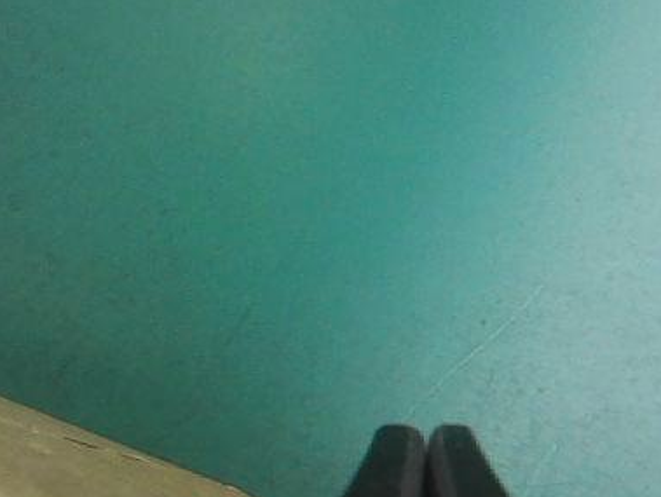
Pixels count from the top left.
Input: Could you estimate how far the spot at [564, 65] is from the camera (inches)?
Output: Around 12.9 inches
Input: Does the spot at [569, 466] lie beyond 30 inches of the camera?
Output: No
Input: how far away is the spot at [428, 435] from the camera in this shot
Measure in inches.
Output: Around 11.4 inches
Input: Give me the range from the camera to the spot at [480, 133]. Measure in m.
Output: Around 0.325 meters
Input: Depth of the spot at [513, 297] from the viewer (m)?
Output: Around 0.300 meters
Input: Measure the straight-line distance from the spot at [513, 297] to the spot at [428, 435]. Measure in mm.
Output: Around 57 millimeters
